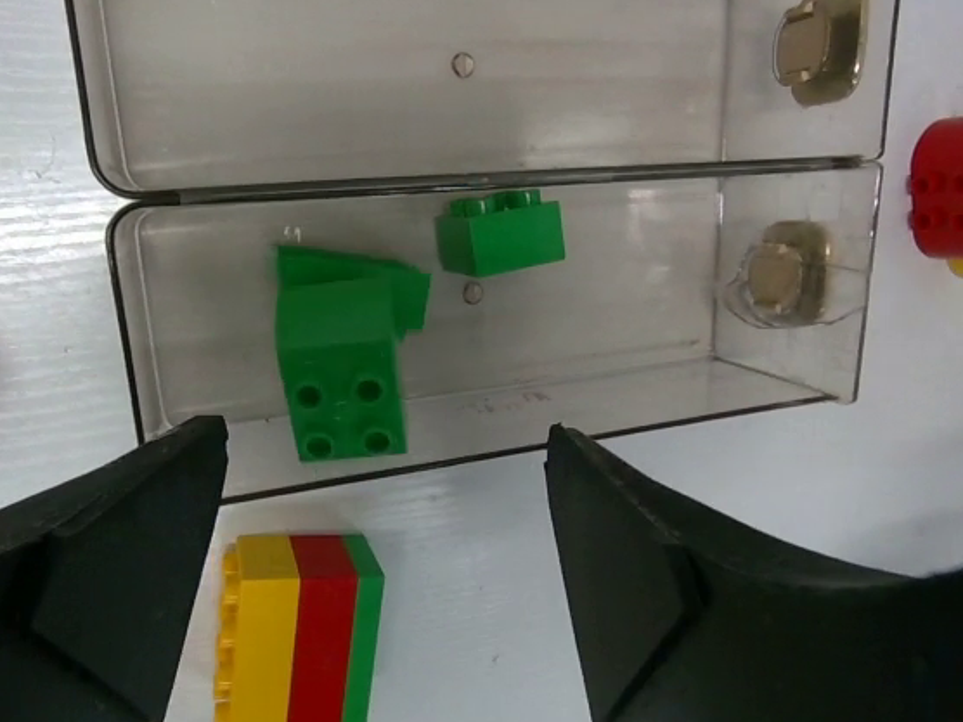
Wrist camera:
Prompt: If the larger green brick @ x=343, y=366 drifted to the left in the image, would it gain clearance from the small green brick @ x=499, y=232? Format: JSON
Response: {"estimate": "yes"}

Prompt: Using the usual image convention with the origin at the top-left corner, which has a smaller row index: the small green brick @ x=499, y=232 or the larger green brick @ x=343, y=366? Format: JSON
Response: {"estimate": "the small green brick"}

